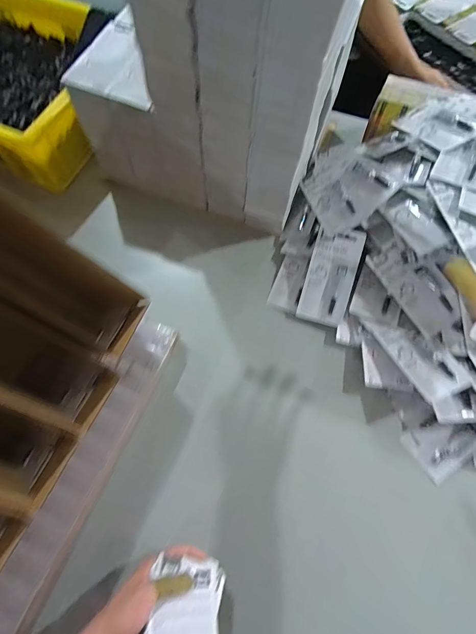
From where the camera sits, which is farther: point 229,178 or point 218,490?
point 229,178

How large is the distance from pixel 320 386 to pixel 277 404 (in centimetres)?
7.7

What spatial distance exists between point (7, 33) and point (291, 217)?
2.422ft

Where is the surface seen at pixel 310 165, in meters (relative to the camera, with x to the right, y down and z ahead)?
(0.144, -0.303, 0.701)

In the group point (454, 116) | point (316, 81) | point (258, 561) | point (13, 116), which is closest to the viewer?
point (316, 81)

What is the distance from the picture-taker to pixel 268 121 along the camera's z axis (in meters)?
0.475

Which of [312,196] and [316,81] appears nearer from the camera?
[316,81]

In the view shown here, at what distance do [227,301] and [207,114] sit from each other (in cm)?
29.7

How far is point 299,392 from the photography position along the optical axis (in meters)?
0.575

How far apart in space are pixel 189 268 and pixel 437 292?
0.424 m

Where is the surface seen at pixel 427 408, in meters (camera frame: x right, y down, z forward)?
(0.291, 0.141, 0.540)

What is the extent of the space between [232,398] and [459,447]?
1.143ft

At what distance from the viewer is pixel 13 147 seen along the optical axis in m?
0.623

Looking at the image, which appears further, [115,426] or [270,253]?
[270,253]

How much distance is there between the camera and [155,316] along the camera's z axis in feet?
1.981

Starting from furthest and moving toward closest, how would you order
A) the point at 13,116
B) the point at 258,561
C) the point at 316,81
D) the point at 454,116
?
the point at 13,116
the point at 454,116
the point at 258,561
the point at 316,81

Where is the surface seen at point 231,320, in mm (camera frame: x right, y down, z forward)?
(-11, 7, 630)

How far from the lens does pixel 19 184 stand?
792 millimetres

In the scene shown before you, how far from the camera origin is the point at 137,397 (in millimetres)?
535

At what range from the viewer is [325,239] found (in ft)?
1.972

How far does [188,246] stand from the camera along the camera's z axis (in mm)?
682

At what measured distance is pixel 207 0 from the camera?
0.372 meters

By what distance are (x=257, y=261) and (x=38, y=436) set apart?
45.0cm
